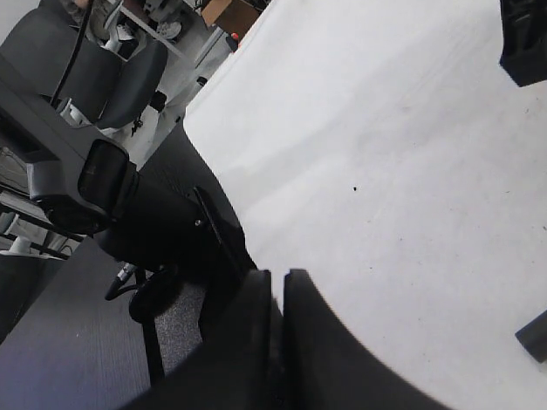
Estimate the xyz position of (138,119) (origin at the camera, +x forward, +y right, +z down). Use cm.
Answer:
(320.8, -101.6, -64.0)

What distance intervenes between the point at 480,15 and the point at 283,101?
0.747ft

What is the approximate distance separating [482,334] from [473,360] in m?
0.02

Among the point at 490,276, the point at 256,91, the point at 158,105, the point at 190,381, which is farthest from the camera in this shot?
the point at 158,105

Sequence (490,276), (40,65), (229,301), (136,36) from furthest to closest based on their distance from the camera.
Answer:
(136,36) → (40,65) → (229,301) → (490,276)

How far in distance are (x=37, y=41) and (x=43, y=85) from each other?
0.25 metres

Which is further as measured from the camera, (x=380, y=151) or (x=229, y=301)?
(x=229, y=301)

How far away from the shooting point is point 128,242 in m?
0.47

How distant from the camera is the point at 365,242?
0.34 metres

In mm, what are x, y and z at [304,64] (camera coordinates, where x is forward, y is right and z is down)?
(516, 38, -171)

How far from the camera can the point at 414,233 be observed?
1.028 ft

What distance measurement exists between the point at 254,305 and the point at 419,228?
24.3cm

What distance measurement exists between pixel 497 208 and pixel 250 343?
248 mm

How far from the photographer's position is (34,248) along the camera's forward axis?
212.8cm

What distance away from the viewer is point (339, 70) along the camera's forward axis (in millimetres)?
462

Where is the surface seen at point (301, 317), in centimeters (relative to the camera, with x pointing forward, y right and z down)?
(9.1, 0.6, 2.4)

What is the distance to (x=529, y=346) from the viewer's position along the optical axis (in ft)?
0.72

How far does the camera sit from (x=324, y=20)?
1.743 ft

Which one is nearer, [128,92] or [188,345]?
[188,345]

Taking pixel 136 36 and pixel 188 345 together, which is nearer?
pixel 188 345

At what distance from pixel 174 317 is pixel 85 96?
2377 millimetres

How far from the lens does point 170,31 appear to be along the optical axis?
3.38 metres

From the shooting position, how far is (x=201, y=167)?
1.921 ft
